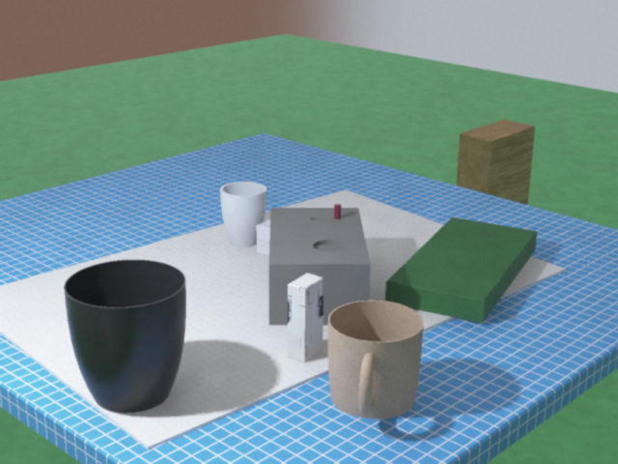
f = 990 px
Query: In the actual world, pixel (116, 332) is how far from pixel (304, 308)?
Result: 18.4 cm
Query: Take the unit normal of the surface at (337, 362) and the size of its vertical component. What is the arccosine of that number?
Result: 88°
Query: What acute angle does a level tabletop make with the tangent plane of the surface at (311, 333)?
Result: 90°
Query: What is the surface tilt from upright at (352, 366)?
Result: 1°
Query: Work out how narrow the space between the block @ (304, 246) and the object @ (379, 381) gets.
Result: 9.3 cm
